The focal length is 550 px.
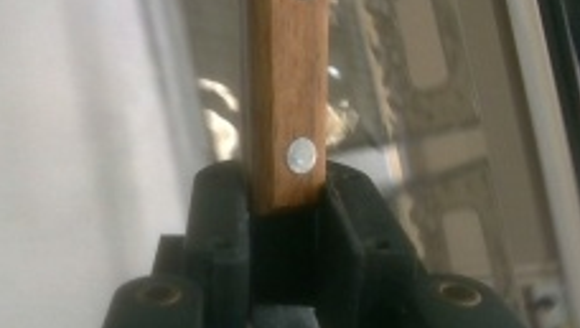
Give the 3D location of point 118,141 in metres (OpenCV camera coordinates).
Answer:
(-0.065, -0.009, 0.203)

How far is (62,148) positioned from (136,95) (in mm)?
46

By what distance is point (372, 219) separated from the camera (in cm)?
8.5

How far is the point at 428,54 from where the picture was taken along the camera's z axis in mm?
461

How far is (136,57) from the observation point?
220 mm

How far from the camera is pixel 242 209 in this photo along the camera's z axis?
89 millimetres

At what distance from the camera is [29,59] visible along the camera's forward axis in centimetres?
17.3

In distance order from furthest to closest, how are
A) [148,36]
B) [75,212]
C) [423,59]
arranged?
1. [423,59]
2. [148,36]
3. [75,212]

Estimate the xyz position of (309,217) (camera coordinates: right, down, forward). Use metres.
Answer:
(0.003, 0.009, 0.093)

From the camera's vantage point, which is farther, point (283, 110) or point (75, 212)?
point (75, 212)

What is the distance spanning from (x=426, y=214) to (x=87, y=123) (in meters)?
0.337

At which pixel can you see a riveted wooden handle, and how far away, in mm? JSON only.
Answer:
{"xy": [283, 29], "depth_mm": 86}

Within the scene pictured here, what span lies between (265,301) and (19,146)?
11.2 centimetres

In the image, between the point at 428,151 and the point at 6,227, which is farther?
the point at 428,151

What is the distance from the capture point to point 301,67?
88 mm

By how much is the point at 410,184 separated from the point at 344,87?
106mm

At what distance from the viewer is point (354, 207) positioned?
0.288 ft

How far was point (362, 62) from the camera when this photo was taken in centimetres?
46.8
